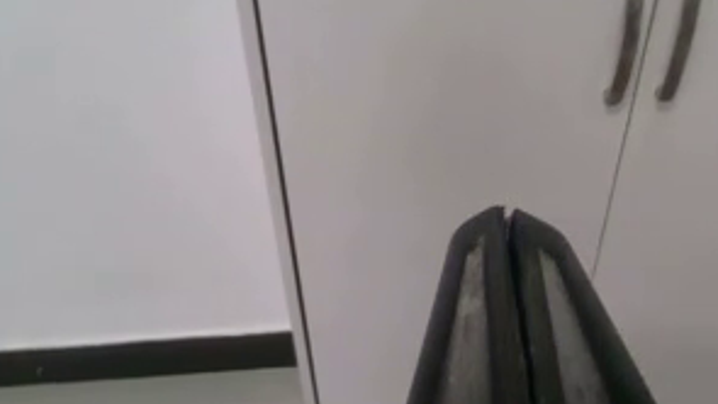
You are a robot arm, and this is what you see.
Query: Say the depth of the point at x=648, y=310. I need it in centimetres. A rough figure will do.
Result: Close to 70 cm.
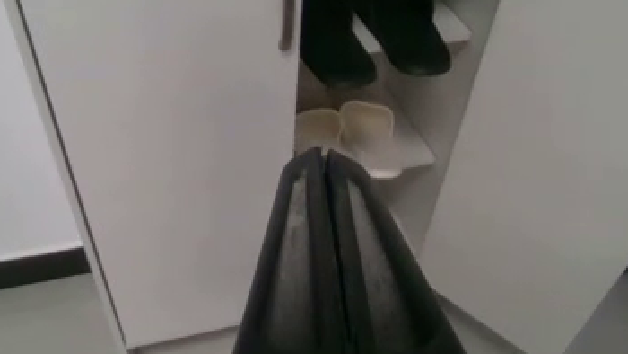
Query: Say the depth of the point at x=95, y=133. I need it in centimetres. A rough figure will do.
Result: Close to 57 cm.
